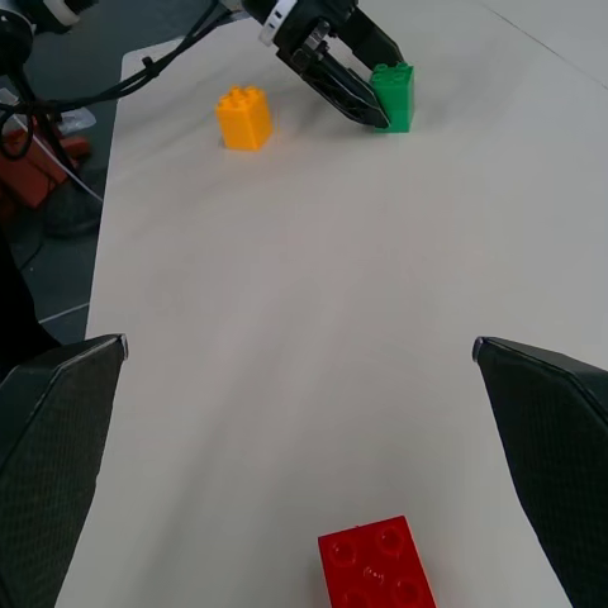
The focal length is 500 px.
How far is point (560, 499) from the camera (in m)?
0.07
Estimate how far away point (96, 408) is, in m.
0.09
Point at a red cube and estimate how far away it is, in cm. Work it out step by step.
Pixel: (380, 565)
Edge pixels: (325, 584), (420, 561)
Size in pixels = √((420 - 325)² + (584 - 561)²) = 98 px
Physical size ≈ 3.0 cm
Depth = focal length × physical size / size in pixels = 500 × 3.0 / 98 = 15.3 cm
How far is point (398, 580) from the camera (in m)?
0.15
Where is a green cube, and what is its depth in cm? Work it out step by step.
Pixel: (393, 99)
Edge pixels: (392, 66), (392, 132)
Size in pixels = 132 - 66 = 66 px
Physical size ≈ 4.6 cm
Depth = focal length × physical size / size in pixels = 500 × 4.6 / 66 = 34.8 cm
